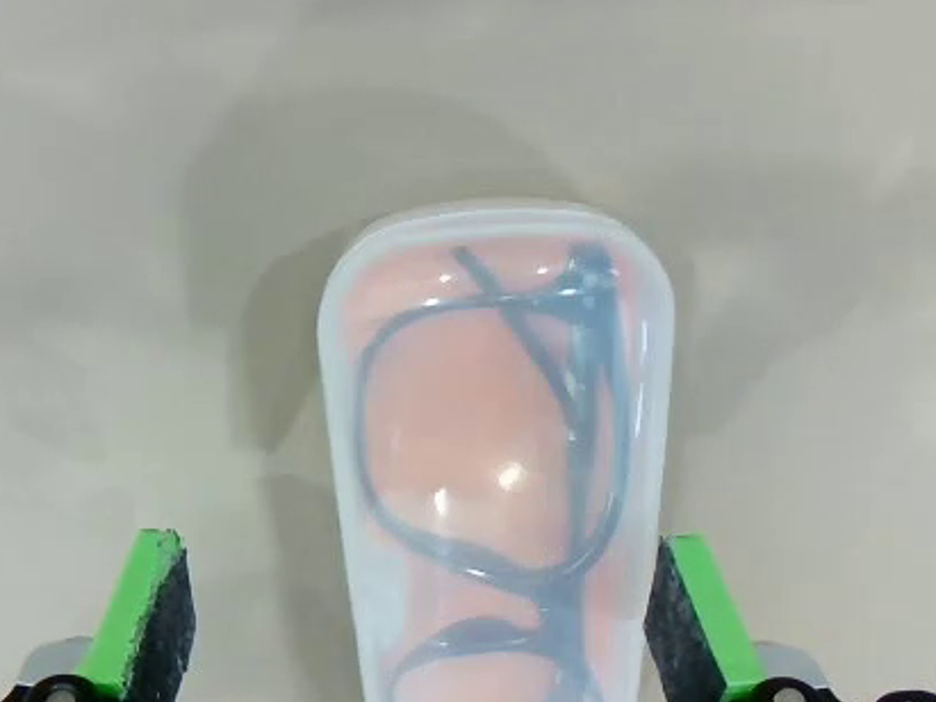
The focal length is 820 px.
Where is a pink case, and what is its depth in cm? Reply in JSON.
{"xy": [497, 468], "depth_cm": 16.5}
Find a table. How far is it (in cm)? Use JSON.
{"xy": [10, 238], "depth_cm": 14.7}
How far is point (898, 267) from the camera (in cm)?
15.9
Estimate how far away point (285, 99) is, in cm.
14.1
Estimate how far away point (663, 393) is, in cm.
16.2
